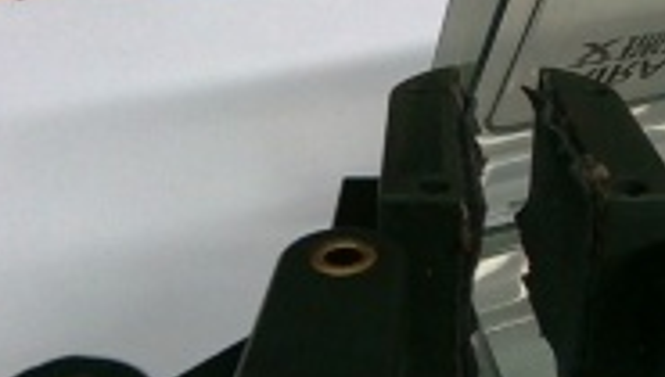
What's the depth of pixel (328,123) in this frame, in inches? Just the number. 8
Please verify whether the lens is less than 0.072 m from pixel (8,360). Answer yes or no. No.
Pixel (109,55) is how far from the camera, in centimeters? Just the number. 21
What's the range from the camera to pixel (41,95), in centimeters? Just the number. 21
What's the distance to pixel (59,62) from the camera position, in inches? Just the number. 8
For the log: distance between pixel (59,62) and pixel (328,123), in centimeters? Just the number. 7
